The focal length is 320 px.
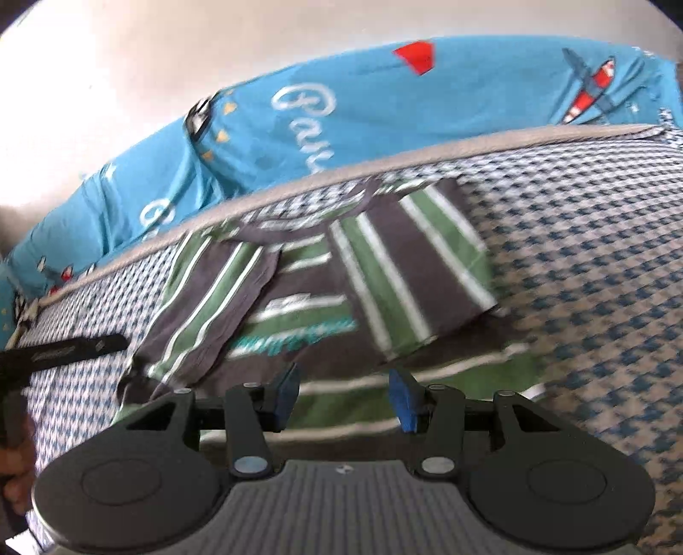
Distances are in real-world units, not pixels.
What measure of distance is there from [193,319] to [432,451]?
0.28m

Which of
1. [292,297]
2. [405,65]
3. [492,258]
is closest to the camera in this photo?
[492,258]

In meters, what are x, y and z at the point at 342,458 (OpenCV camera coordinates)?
(-0.001, 0.096, 0.171)

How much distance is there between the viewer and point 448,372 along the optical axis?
7.37 inches

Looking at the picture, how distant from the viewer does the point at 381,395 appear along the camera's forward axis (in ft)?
0.62

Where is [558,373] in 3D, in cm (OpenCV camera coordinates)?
(13.4, 4.8, 16.1)

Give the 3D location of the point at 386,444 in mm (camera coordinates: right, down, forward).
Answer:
(25, 86, 169)

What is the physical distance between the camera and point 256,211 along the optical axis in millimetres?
418

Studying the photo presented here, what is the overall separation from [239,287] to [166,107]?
42.0 cm

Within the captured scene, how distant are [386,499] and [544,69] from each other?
55.8 cm

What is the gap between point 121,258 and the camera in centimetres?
46.4

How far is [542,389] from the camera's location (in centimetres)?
14.6

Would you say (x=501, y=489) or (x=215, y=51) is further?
(x=215, y=51)

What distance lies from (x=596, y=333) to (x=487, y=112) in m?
0.35

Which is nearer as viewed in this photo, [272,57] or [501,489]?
[501,489]

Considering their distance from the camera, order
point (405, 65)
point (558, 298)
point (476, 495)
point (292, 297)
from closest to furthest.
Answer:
point (476, 495) < point (558, 298) < point (292, 297) < point (405, 65)

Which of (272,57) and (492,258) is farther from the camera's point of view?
(272,57)

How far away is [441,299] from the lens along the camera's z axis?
223 millimetres

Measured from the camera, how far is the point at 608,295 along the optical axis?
180 mm

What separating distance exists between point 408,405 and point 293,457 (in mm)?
120

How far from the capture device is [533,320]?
0.19 metres

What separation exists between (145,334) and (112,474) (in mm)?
305

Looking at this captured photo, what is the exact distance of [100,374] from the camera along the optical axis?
295mm
